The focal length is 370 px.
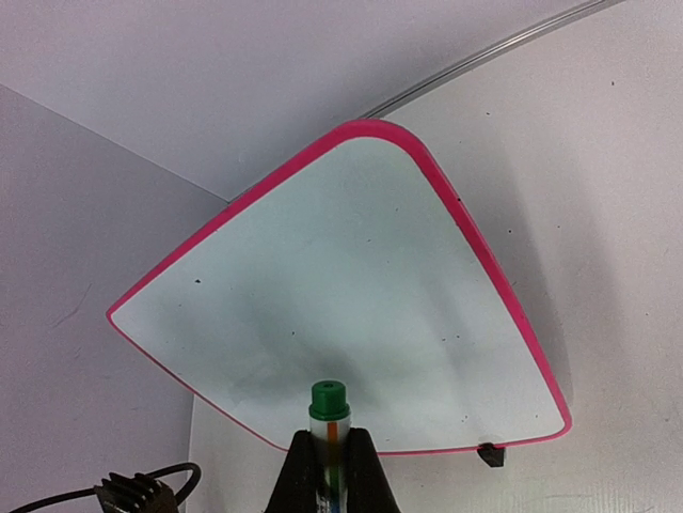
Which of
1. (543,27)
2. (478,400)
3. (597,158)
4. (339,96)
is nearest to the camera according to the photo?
(478,400)

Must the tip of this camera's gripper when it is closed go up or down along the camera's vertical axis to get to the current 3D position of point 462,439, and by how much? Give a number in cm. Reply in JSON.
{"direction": "down", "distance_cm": 10.1}

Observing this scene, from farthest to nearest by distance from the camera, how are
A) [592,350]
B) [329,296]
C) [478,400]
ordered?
[592,350], [478,400], [329,296]

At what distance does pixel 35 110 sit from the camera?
22.54 inches

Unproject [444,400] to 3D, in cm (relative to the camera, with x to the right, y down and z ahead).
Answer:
(7.6, 9.8, 23.2)

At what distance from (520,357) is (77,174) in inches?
32.18

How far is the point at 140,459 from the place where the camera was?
0.566 meters

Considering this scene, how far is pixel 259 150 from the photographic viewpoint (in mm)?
735

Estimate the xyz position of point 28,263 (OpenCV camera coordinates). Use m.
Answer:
(-0.566, 0.011, 0.517)

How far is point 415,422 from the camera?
0.267m

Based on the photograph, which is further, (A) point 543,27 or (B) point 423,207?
(A) point 543,27

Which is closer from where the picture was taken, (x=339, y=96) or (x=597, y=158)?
(x=597, y=158)

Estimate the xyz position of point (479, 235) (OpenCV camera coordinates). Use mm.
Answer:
(60, -9, 143)

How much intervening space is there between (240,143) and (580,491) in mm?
772

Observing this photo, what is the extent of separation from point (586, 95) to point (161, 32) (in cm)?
61.6

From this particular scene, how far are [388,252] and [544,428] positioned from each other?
198mm

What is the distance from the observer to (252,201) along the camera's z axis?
0.166m

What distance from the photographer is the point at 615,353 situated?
239 millimetres

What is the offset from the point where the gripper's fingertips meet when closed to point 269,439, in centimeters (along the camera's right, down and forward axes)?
(-8.2, 17.3, 31.8)

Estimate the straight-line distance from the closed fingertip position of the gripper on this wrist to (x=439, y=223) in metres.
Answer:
0.090

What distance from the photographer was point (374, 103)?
604mm

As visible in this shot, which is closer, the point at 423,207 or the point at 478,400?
the point at 423,207

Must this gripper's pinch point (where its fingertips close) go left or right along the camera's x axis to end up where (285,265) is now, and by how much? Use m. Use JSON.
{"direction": "left", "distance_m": 0.027}

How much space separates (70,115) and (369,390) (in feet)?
2.695

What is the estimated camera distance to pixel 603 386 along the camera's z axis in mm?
236

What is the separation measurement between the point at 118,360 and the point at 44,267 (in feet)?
0.754

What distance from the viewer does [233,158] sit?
0.761m
